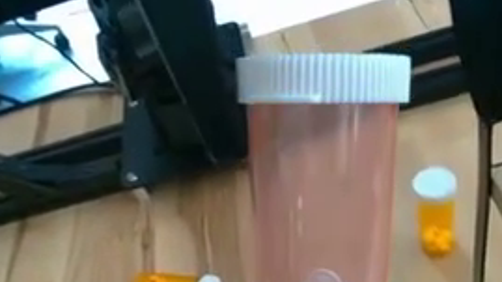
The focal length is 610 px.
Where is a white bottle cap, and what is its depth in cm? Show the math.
Pixel: (284, 77)
Edge pixels: (237, 79), (409, 79)
Apparent size = 409 − 237 = 172 px
Physical size ≈ 2.6 cm
Distance from the camera = focal length × physical size / apparent size = 610 × 2.6 / 172 = 9.2 cm
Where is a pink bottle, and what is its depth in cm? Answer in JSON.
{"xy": [321, 98], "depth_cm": 8.8}
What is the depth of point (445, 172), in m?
0.383
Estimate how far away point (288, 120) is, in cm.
9.0
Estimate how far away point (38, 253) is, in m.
0.510
